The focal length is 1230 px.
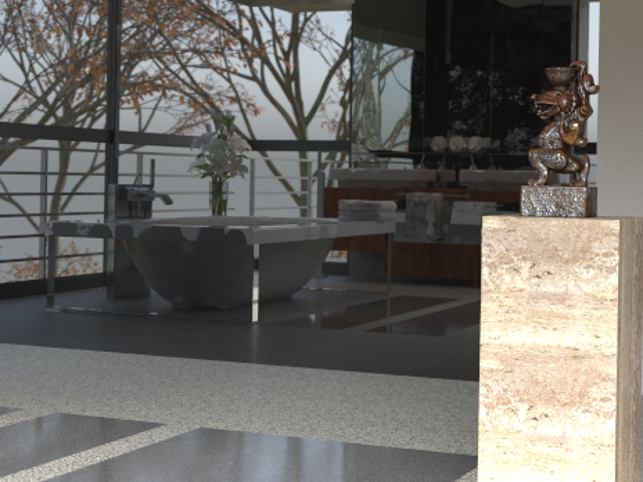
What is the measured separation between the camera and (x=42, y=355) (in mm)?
5398

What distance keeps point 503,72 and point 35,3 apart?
224cm

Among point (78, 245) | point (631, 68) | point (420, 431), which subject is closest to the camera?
point (420, 431)

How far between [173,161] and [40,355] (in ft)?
3.28

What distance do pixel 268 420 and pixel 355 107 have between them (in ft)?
4.89

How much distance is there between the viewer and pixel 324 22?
499 cm

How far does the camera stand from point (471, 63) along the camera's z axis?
4719 millimetres

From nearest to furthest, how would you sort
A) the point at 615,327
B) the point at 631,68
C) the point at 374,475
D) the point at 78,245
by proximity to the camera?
the point at 615,327
the point at 374,475
the point at 631,68
the point at 78,245

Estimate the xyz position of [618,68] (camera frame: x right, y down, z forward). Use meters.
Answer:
(1.10, -0.64, 4.47)

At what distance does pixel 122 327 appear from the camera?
547 cm

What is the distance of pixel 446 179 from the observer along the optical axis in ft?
15.7

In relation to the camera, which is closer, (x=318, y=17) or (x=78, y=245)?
(x=318, y=17)

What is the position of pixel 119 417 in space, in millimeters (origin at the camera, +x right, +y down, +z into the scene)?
(-639, 562, 4040)

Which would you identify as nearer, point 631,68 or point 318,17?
point 631,68

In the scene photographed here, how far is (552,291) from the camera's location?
2800 millimetres

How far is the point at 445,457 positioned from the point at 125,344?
91.9 inches

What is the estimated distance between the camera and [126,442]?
3.67 m

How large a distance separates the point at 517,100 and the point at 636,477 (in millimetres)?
2001

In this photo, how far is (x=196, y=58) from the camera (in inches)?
207

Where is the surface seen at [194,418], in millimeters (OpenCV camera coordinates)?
(-401, 567, 4019)

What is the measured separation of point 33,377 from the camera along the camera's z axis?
482cm

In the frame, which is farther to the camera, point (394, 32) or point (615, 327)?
point (394, 32)

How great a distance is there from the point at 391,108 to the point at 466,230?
1.89ft
